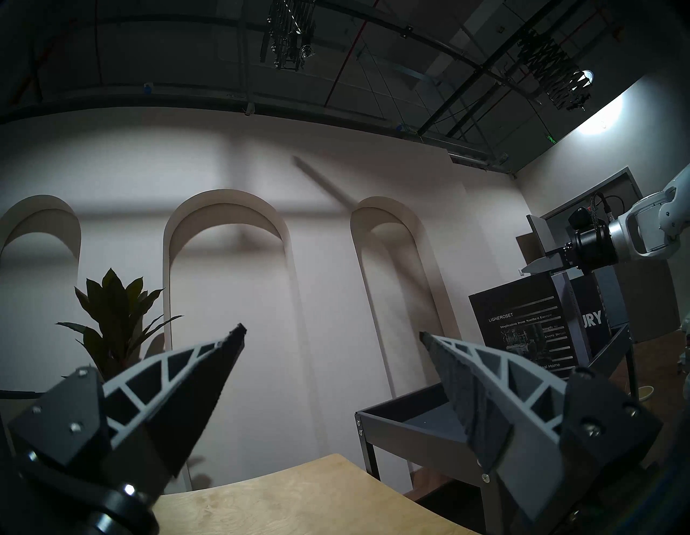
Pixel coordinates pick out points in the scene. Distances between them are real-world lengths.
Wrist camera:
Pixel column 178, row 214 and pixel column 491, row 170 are 420 cm apart.
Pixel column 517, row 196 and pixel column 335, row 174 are 334 cm apart.
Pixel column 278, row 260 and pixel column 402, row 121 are 396 cm apart.
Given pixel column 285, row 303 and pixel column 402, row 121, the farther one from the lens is pixel column 402, row 121.
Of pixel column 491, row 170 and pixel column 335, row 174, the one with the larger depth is pixel column 491, row 170.
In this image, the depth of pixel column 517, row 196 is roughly 386 cm.
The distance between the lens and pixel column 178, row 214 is 164 cm.
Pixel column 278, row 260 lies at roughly 192 cm from the camera.
